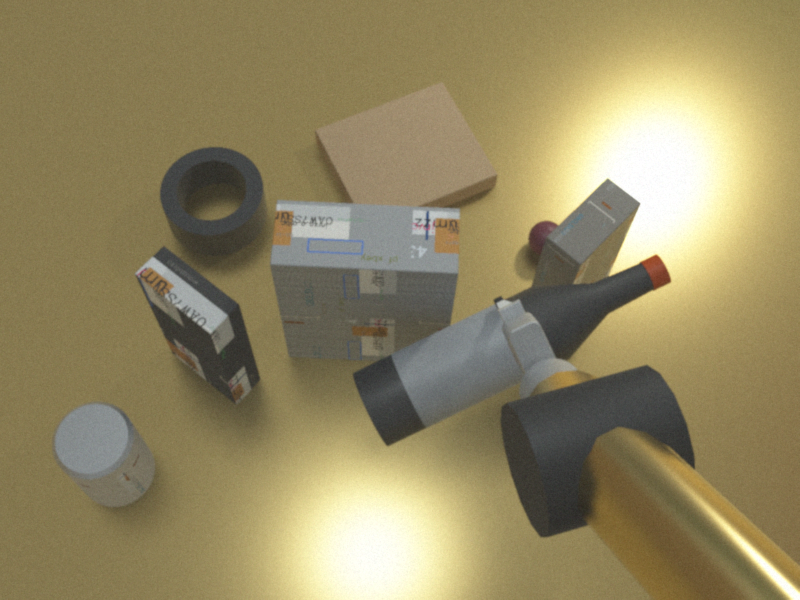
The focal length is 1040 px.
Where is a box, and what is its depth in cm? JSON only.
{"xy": [407, 153], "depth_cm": 118.2}
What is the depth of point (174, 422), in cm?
106.8
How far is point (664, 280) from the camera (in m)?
0.946
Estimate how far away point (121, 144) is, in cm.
121.2
